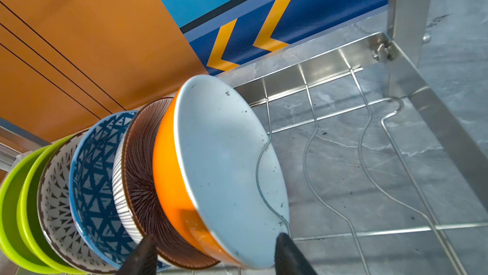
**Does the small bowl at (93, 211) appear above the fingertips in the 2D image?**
Yep.

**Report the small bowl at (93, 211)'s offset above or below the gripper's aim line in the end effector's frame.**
Down: 2.6 cm.

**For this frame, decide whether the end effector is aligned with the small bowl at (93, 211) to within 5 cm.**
Nope.

